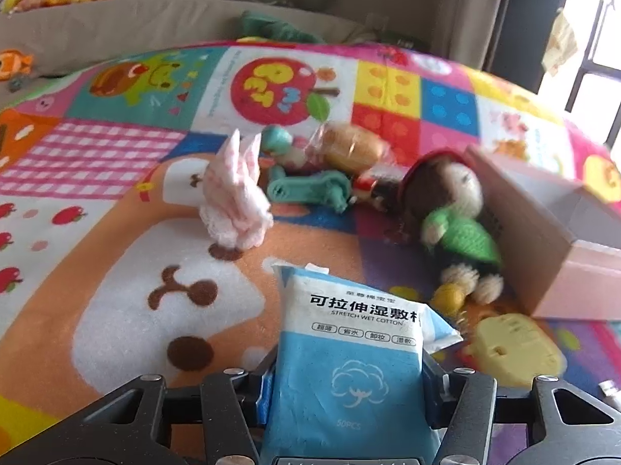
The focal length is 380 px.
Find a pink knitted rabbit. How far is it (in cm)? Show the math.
Location: (236, 196)
Edges: (224, 142), (241, 250)
Size in pixels = √((241 - 224)² + (250 - 142)²) = 109 px
Physical size ≈ 7.0 cm
Distance = focal length · physical size / size in pixels = 380 · 7.0 / 109 = 24.4 cm
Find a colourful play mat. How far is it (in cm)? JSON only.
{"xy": [91, 170], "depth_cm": 31.0}
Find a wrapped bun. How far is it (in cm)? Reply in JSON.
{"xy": [351, 145], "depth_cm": 32.1}
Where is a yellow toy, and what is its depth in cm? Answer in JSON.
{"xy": [514, 348], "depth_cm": 18.7}
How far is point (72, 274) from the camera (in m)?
0.185
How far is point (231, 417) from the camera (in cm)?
7.5
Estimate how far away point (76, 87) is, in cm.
40.6
